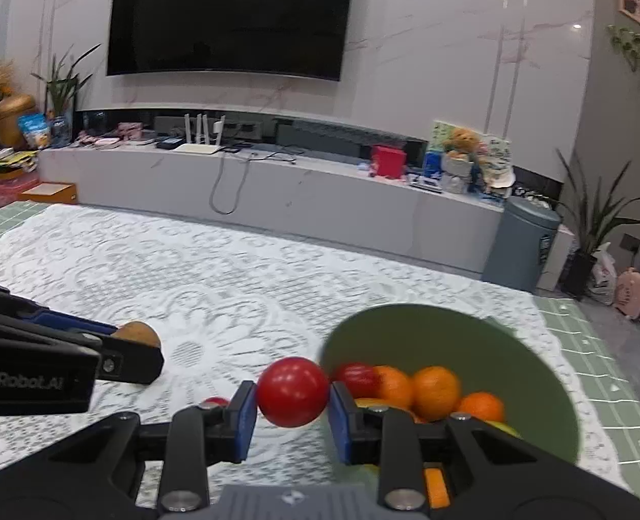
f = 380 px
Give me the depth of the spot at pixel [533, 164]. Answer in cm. 163.7 cm, roughly.
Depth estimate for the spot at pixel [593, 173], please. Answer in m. 1.561 m or so.
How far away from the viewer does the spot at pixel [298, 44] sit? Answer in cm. Depth: 149.1 cm.
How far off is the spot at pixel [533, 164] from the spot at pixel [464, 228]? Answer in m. I get 0.560 m.
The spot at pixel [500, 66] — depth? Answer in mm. 1482 mm.
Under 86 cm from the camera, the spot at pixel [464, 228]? No.
